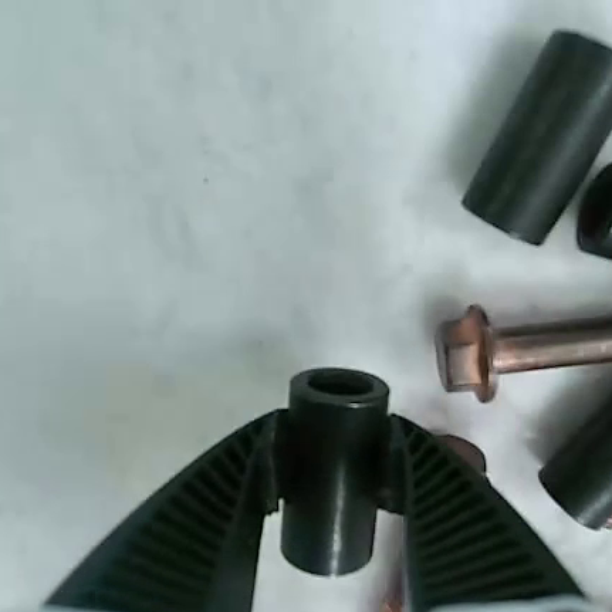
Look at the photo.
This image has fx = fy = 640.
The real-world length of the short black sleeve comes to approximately 4.1 cm.
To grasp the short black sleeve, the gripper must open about 2.0 cm.
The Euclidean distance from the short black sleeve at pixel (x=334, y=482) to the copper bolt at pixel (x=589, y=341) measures 6.0 cm.
